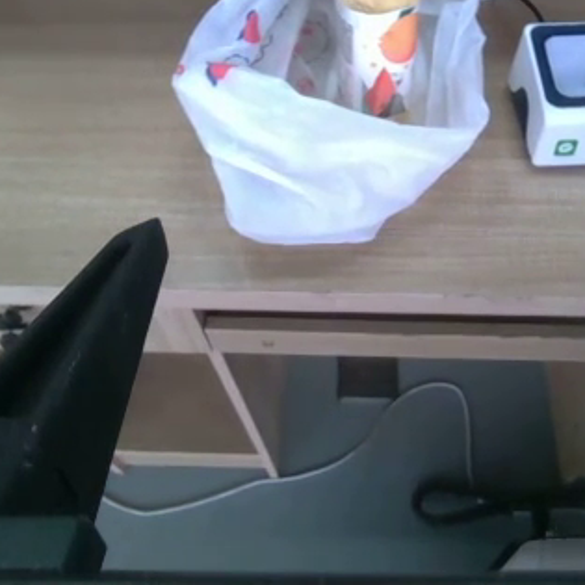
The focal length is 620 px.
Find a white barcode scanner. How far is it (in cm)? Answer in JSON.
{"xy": [580, 91], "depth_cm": 49.9}
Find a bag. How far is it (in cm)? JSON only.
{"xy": [325, 168], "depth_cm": 43.3}
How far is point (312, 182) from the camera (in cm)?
43.4
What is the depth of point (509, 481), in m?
1.074
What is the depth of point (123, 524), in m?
1.048
